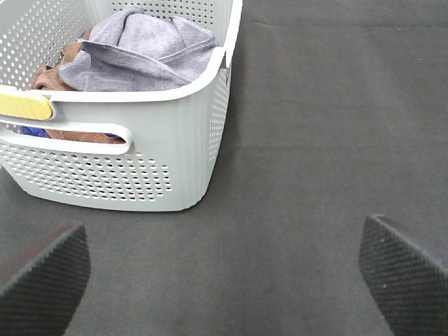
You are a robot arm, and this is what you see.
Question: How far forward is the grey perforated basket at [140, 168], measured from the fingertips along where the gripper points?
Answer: 20.1 centimeters

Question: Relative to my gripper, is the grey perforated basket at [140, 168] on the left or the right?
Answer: left

